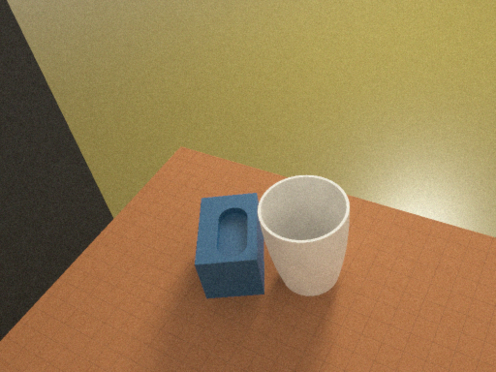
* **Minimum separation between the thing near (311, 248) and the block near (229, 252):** 0.4 inches
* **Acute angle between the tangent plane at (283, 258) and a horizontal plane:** 85°
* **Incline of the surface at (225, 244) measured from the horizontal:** 0°
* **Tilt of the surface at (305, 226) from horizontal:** 81°
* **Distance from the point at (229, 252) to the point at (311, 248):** 4.6 inches
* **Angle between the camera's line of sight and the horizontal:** 44°
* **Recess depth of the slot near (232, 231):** 0.4 inches
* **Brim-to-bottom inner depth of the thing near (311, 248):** 4.5 inches
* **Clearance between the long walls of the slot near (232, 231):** 1.4 inches
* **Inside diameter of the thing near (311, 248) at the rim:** 3.7 inches
